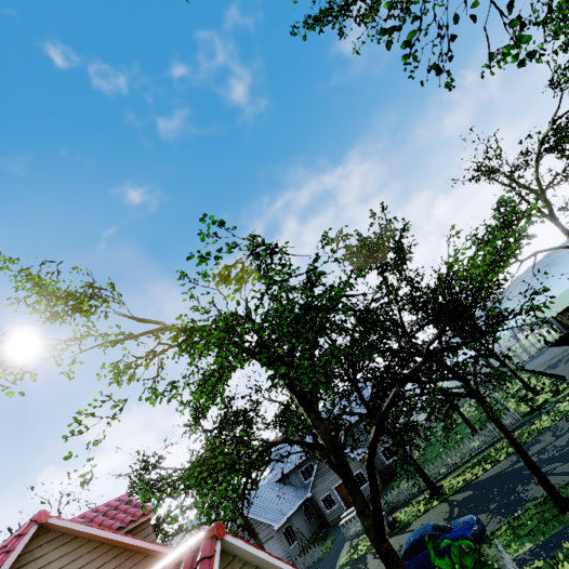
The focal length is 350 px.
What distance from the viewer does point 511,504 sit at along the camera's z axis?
1653 cm

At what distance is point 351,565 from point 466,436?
14.6m

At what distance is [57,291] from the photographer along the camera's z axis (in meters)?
9.69

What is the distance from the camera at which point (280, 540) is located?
32172 mm

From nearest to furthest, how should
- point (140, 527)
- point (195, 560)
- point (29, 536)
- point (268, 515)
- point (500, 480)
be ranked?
1. point (195, 560)
2. point (29, 536)
3. point (140, 527)
4. point (500, 480)
5. point (268, 515)

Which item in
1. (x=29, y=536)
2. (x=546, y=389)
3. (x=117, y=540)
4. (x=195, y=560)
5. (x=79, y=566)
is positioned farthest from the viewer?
(x=546, y=389)

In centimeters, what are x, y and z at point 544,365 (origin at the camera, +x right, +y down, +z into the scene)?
(2641, 794, 3527)

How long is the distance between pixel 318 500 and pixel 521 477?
914 inches

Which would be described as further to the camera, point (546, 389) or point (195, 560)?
point (546, 389)

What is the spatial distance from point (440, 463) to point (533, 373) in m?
16.7

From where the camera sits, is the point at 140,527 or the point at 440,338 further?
the point at 440,338

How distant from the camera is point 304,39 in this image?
24195 millimetres

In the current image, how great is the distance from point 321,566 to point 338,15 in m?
40.3

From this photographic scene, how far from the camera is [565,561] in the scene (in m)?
10.7

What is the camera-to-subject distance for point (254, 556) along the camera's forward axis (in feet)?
28.5

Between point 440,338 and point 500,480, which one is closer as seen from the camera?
point 440,338

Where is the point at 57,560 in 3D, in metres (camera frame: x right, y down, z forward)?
(-6.25, 7.57, 10.26)

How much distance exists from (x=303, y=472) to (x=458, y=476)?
20.4 meters

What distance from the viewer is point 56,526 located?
1057cm

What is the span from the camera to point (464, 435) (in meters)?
31.8

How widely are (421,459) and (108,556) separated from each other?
102ft

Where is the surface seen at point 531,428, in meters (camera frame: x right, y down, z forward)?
(15.81, 9.06, 22.51)

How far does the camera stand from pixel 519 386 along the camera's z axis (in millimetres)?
34079
